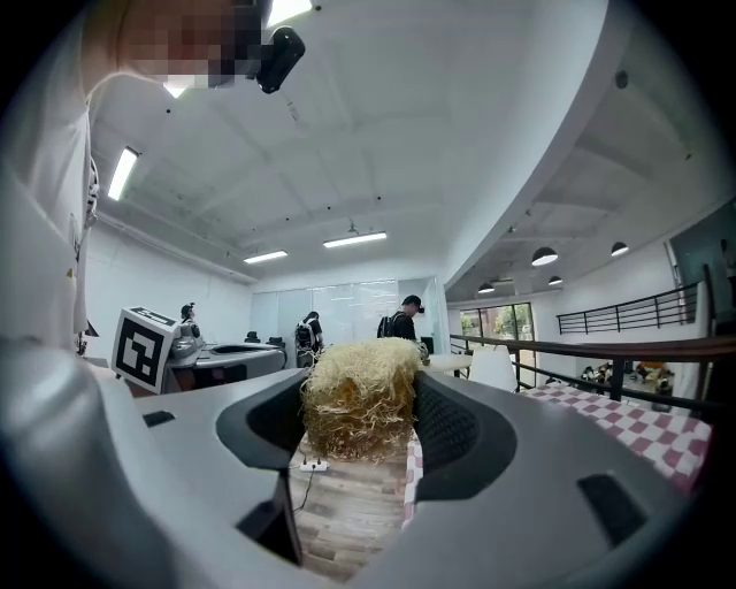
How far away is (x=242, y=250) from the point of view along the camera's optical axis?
450.4 centimetres

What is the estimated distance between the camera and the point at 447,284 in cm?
372.8

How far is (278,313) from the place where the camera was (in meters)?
4.669

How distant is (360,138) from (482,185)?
71.46 inches

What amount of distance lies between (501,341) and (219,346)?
91.65 inches

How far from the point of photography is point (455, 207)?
97.14 inches

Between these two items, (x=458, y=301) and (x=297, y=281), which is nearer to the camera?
(x=297, y=281)

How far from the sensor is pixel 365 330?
404.6cm

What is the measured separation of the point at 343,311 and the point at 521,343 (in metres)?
3.603

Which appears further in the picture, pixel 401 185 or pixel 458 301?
pixel 458 301

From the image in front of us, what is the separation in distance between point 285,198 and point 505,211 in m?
3.646

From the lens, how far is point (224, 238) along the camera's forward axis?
4094 mm

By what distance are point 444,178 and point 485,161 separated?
1532mm

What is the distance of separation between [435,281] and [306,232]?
3271mm

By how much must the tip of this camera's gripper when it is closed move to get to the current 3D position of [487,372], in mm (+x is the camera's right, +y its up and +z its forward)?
(493, -275, 457)

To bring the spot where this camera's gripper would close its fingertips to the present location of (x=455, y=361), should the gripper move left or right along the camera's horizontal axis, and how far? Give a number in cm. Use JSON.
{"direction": "right", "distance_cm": 116.2}

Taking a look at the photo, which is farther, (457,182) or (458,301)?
(458,301)

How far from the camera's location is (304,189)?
9.805 ft

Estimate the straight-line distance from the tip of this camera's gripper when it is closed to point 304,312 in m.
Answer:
4.709

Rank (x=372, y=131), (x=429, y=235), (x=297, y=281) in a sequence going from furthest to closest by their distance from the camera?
(x=297, y=281) → (x=429, y=235) → (x=372, y=131)

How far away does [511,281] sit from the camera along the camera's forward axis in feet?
15.746

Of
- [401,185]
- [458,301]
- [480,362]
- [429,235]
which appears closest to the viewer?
[480,362]

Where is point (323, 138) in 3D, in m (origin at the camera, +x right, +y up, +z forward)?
(-0.586, 2.213, 2.057)

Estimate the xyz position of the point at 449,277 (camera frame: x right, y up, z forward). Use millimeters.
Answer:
(1798, 236, 3443)

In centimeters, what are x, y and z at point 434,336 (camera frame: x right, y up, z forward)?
(172.7, -116.6, 401.4)

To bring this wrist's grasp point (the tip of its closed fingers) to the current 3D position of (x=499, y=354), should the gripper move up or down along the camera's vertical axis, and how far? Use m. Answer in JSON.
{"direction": "down", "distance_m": 0.206}

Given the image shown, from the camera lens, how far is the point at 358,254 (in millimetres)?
4451
